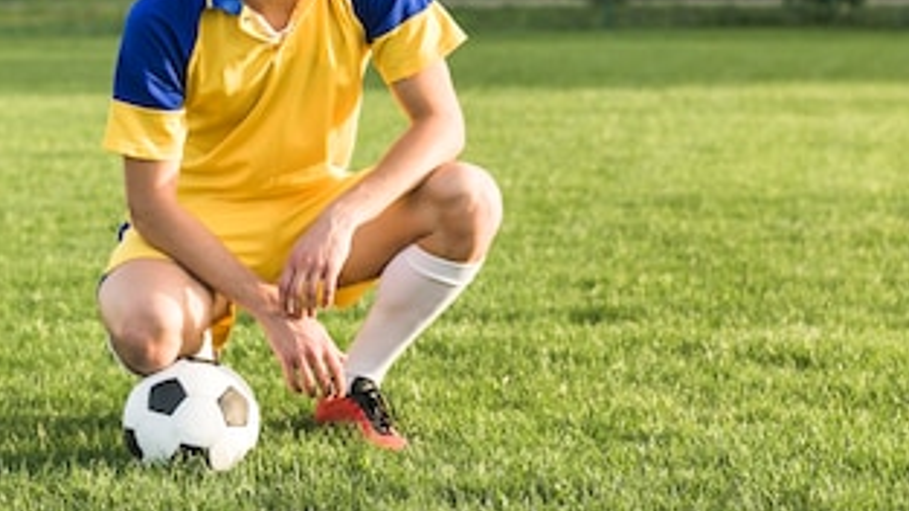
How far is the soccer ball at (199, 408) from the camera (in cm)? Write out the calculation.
Opposite edges: (120, 417), (261, 416)
Actual size ≈ 28.2 cm
Size in the image = √((261 - 120)² + (417 - 416)²) = 141 px
Focal length ≈ 1900 px
Depth = focal length · actual size / size in the image = 1900 · 28.2 / 141 = 380.0 cm
